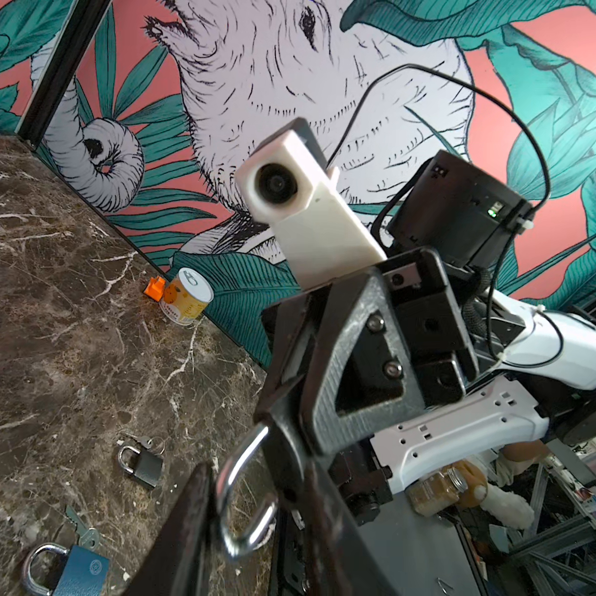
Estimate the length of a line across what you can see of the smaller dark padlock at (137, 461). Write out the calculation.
Physical span ≈ 5.3 cm
Edge pixels: (119, 449), (159, 476)
Apparent span = √((159 - 119)² + (476 - 449)²) = 48 px
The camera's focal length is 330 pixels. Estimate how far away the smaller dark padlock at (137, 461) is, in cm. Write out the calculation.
Depth = focal length · physical span / apparent span = 330 · 5.3 / 48 = 36.4 cm
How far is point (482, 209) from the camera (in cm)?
19.9
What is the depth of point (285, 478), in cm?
10.6
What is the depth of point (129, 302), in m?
0.540
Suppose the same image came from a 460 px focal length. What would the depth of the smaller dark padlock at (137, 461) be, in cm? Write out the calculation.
Depth = focal length · physical span / apparent span = 460 · 5.3 / 48 = 50.8 cm
